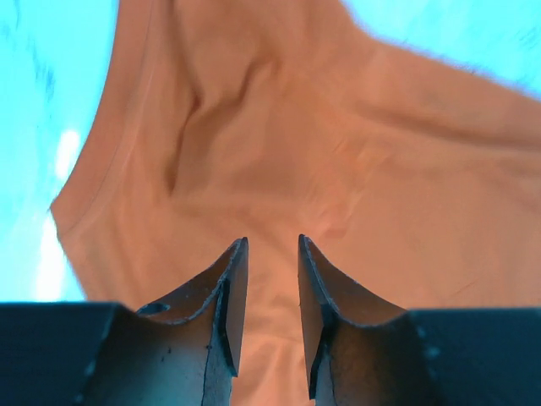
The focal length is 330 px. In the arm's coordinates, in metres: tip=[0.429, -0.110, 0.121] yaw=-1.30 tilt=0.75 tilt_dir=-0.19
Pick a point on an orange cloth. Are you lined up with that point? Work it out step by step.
Orange cloth: at (258, 120)
Going straight down, the gripper lands at: (218, 200)
Gap right in the image: about 0.031 m
Gap up in the image: about 0.058 m
Image right, in the arm's axes = (cos(yaw), sin(yaw)) = (cos(-1.30), sin(-1.30)) = (0.267, -0.964)
Image up, in the arm's axes = (-sin(yaw), cos(yaw)) = (0.964, 0.267)
Move = gap right * image right + gap up * image up = 0.031 * (0.267, -0.964) + 0.058 * (0.964, 0.267) = (0.064, -0.014) m
New position = tip + move = (0.429, -0.110) + (0.064, -0.014) = (0.493, -0.124) m
Length of the move = sqrt(0.064^2 + (-0.014)^2) = 0.066 m
Lined up (within 0.02 m)? 0.066 >= 0.02, so no
